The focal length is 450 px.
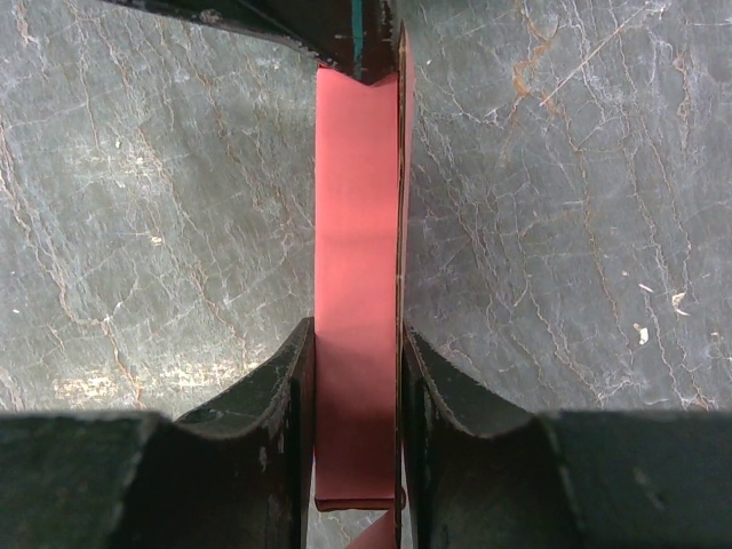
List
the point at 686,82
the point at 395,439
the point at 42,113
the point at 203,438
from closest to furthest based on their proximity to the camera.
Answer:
the point at 203,438
the point at 395,439
the point at 42,113
the point at 686,82

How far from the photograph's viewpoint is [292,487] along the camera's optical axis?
8.2cm

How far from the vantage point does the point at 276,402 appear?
83 mm

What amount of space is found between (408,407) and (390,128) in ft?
0.240

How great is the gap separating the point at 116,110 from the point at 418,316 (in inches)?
6.42

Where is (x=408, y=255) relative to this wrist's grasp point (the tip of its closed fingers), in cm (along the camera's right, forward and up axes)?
(2.3, 5.7, 2.7)

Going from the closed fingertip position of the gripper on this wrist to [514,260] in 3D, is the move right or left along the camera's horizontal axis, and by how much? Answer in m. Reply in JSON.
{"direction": "right", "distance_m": 0.073}

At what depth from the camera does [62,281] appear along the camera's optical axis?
19.3cm

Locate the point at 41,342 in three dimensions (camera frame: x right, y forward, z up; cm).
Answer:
(-14.0, 19.3, -2.9)

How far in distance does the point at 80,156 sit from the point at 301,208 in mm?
99

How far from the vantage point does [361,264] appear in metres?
0.123

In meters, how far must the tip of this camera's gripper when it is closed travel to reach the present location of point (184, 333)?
0.092

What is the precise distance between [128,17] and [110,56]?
0.019 metres

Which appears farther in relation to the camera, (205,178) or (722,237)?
(722,237)

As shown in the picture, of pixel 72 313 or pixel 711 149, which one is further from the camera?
pixel 711 149

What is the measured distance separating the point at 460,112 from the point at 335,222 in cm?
11.8

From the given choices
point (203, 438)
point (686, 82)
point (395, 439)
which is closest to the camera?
point (203, 438)

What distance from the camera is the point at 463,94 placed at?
0.686ft

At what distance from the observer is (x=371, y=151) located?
0.122 metres

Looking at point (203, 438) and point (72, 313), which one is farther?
point (72, 313)

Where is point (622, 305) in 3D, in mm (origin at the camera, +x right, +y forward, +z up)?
(126, 216, -15)

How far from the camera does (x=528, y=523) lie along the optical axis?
0.039 metres

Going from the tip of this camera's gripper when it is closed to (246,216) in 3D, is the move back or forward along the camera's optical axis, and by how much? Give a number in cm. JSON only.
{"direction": "forward", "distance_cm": 5.1}

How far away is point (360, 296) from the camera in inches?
4.84

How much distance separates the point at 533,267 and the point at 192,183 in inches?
6.36

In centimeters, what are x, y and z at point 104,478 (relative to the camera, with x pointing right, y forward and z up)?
(-1.8, 3.1, -1.4)

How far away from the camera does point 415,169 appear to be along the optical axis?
0.679 ft
